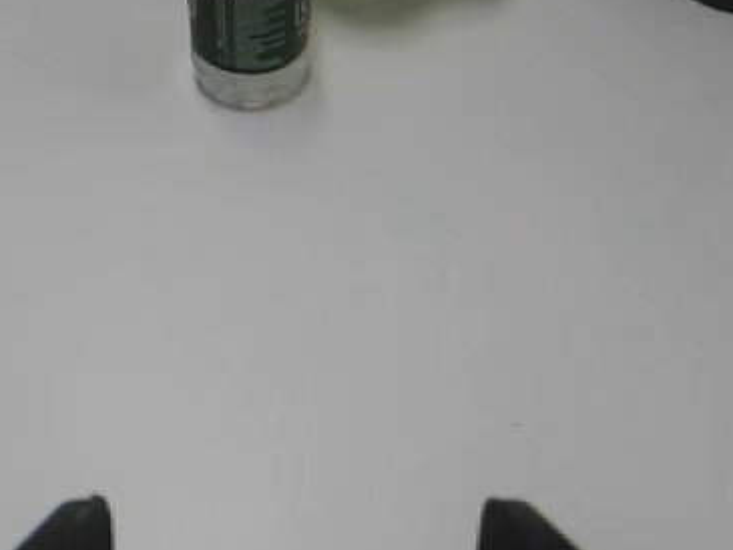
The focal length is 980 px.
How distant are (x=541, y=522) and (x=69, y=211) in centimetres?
36.9

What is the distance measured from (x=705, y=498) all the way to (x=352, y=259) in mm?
170

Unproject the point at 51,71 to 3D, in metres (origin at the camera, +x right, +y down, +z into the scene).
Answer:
(-0.161, -0.104, 0.496)

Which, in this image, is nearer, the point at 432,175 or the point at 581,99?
the point at 432,175

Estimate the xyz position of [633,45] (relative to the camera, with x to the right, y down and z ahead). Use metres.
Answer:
(0.140, -0.121, 0.545)

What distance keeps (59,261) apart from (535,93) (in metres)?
0.253

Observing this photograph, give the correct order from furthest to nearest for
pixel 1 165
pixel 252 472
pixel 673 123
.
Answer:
pixel 673 123, pixel 1 165, pixel 252 472

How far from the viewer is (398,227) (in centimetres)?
45.3

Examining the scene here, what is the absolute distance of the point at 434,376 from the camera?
406mm

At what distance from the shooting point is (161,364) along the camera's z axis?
396 millimetres

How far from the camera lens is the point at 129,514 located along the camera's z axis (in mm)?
355

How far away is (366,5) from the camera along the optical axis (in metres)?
0.549

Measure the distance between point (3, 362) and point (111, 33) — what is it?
0.685 ft

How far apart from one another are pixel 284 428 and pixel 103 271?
110mm

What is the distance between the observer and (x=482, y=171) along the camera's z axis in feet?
1.572

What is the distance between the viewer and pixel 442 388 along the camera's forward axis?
403 mm

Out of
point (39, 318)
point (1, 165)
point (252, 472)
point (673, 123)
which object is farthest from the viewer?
point (673, 123)

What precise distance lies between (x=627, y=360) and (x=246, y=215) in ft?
0.577

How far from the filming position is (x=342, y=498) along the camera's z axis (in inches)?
14.51

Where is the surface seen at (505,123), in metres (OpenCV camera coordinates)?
(0.068, -0.075, 0.501)

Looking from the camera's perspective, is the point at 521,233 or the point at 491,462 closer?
the point at 491,462

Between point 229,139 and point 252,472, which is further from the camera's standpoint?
point 229,139

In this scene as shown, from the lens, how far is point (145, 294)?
41.7cm
